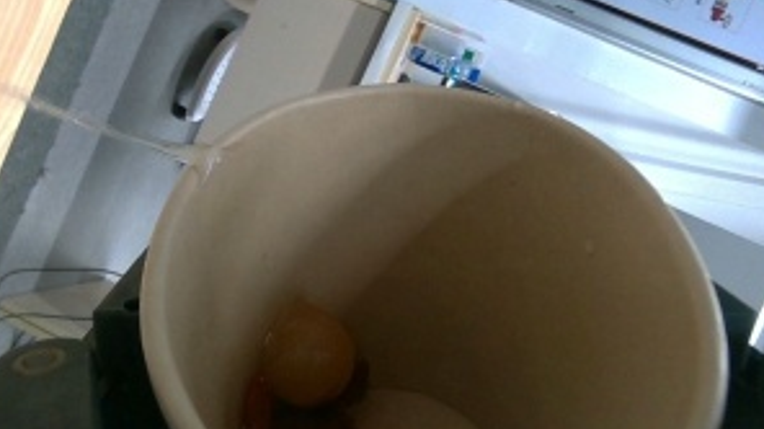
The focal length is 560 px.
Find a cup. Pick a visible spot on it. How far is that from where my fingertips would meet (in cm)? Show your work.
Where the fingertips would meet: pixel (391, 254), depth ≈ 11.2 cm
Cup: pixel (525, 239), depth ≈ 10.5 cm
Ahead = object depth − fingertip depth = 10.5 − 11.2 = -0.7 cm
Right of the fingertips ≈ 2.5 cm
Down from the fingertips ≈ -0.3 cm
Straight-line distance = √(ahead² + right² + down²) = √((-0.7)² + 2.5² + (-0.3)²) = 2.6 cm
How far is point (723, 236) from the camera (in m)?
2.055
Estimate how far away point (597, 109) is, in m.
1.583
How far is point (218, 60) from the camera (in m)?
1.993
